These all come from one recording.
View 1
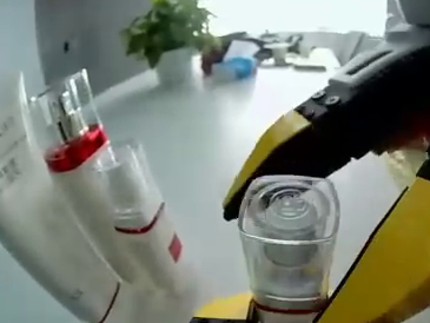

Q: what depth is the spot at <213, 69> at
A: 81 centimetres
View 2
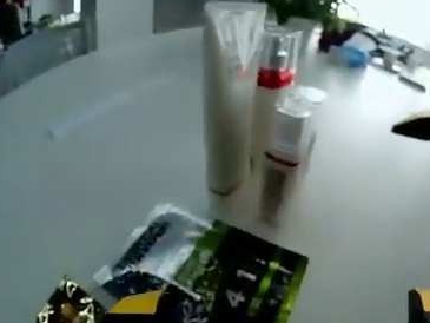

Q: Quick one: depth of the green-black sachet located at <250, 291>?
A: 18 centimetres
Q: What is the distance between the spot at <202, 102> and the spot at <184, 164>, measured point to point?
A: 17 centimetres
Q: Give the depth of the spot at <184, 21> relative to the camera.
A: 273 centimetres
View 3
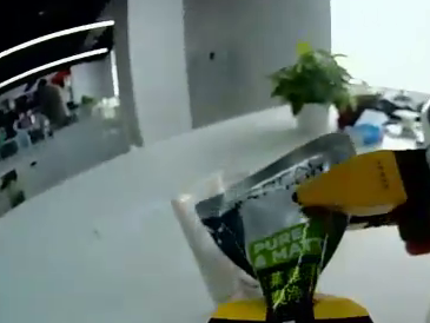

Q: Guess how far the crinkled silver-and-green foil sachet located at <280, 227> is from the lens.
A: 11 centimetres
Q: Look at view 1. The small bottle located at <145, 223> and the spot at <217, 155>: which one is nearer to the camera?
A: The small bottle located at <145, 223>
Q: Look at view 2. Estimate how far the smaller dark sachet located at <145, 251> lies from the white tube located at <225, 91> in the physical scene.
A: 15 centimetres
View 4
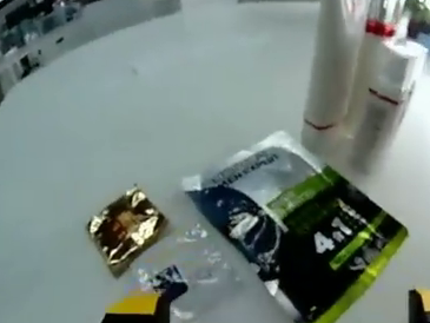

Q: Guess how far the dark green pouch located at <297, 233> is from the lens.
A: 16 centimetres
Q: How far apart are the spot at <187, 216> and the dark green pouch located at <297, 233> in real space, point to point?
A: 9 centimetres
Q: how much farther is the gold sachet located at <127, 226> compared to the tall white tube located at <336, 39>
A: 5 centimetres
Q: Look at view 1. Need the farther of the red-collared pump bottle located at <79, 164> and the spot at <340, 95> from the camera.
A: The red-collared pump bottle located at <79, 164>
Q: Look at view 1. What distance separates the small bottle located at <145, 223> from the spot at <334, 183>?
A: 21 centimetres
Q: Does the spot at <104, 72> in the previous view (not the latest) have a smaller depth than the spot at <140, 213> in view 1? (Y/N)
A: N
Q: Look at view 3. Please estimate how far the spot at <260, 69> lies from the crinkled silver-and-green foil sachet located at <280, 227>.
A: 291 centimetres
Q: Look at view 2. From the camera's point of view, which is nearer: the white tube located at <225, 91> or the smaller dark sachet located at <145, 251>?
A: The white tube
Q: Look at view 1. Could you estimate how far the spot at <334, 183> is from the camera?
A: 25 centimetres
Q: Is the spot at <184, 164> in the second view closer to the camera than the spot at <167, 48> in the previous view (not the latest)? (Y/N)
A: Y
